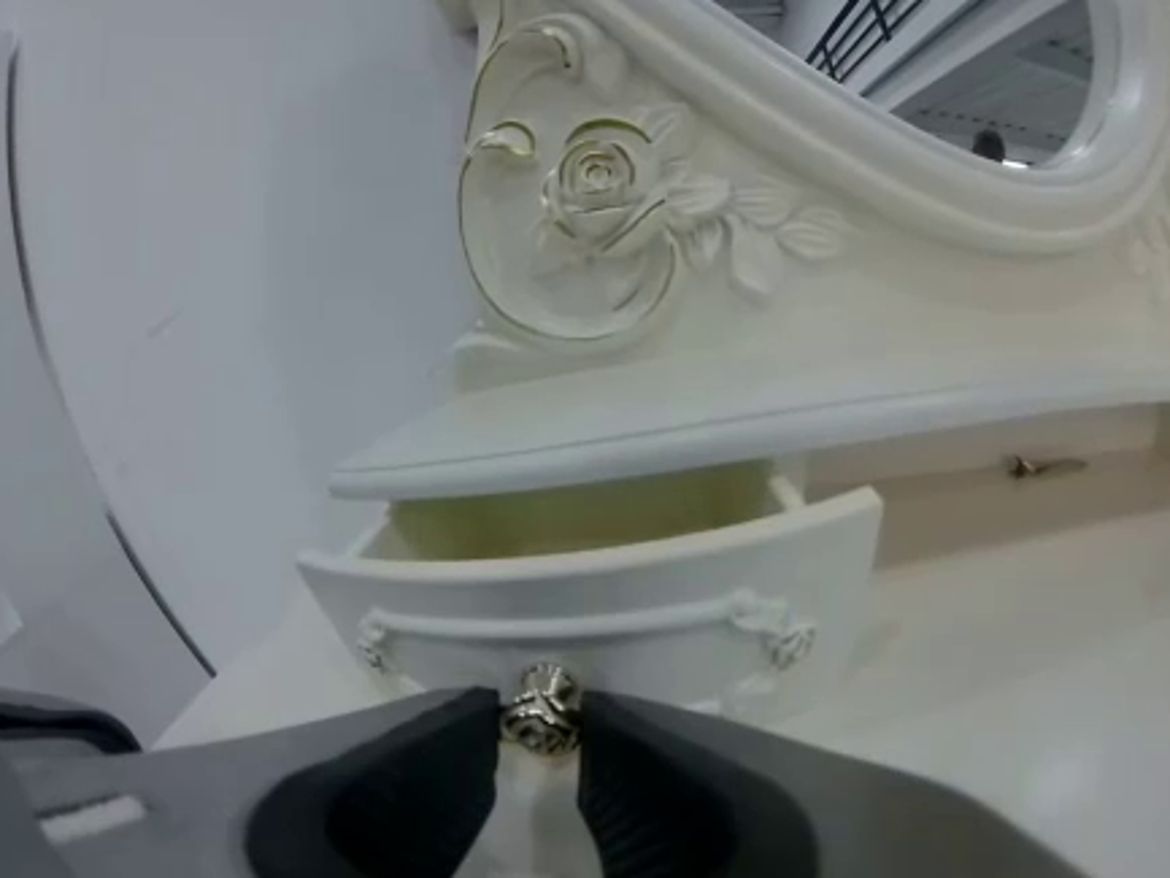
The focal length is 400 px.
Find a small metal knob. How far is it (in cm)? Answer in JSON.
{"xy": [544, 717], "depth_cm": 10.1}
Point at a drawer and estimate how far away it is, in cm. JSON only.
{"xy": [698, 587], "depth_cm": 10.0}
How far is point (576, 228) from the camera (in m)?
0.186
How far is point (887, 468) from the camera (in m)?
0.192
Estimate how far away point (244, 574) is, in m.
0.482
